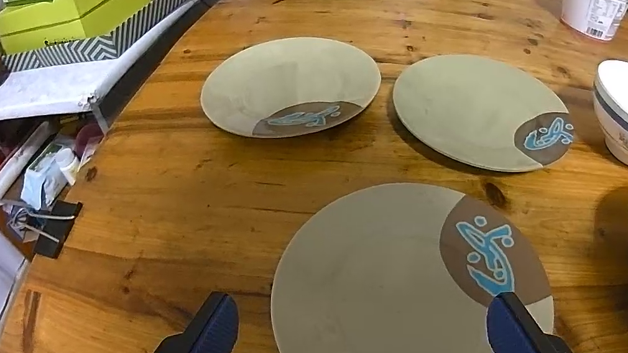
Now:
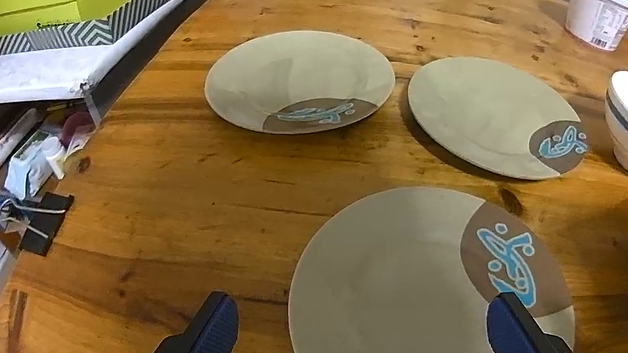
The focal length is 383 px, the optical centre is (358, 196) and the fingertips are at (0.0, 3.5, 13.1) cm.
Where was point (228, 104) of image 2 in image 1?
[221, 112]
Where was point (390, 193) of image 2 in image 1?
[370, 191]
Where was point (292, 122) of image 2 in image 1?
[281, 126]
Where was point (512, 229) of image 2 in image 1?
[491, 221]
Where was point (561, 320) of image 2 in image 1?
[541, 312]
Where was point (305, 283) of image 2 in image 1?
[286, 277]
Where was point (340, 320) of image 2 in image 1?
[318, 311]
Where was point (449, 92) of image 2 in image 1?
[433, 90]
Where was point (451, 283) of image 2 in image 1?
[430, 275]
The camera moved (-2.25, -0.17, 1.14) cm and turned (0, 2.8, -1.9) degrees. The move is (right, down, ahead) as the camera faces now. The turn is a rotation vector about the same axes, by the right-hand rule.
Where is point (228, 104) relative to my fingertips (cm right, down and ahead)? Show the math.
Match in image 1: (221, 112)
Lens distortion: small
Without the rotation = (221, 112) rotated by (0, -2.8, 1.9) degrees = (202, 106)
Shift in x = 202 - 228 = -26 px
Pixels from centre = 202 - 358 = -156 px
Depth = (focal length · move right - pixels from centre · move ahead) / shift = (383 · (-2.25) - (-156) · 1.14) / (-26) = (-861.75 - (-177.84)) / (-26) = -683.91 / (-26) = 26.3 cm
Right of the camera ≈ -9.6 cm
Down from the camera ≈ -6.7 cm
From the fingertips = (right, down, depth) - fingertips = (-9.6, -6.7, 26.3) - (0.0, 3.5, 13.1) = (-9.6, -10.2, 13.2) cm
Would the fingertips close on that exact spot? no
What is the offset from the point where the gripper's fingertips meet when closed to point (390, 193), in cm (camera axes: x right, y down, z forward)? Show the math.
Match in image 1: (370, 191)
Lens distortion: small
Without the rotation = (370, 191) rotated by (0, -2.8, 1.9) degrees = (351, 191)
Shift in x = 351 - 390 = -39 px
Pixels from centre = 351 - 358 = -7 px
Depth = (focal length · move right - pixels from centre · move ahead) / shift = (383 · (-2.25) - (-7) · 1.14) / (-39) = (-861.75 - (-7.98)) / (-39) = -853.77 / (-39) = 21.9 cm
Right of the camera = (x - centre x) · depth / focal length = (390 - 358) · 21.9 / 383 = 1.8 cm
Down from the camera = (y - centre y) · depth / focal length = (193 - 196) · 21.9 / 383 = -0.2 cm
From the fingertips = (right, down, depth) - fingertips = (1.8, -0.2, 21.9) - (0.0, 3.5, 13.1) = (1.8, -3.7, 8.8) cm
Would the fingertips close on that exact spot? no
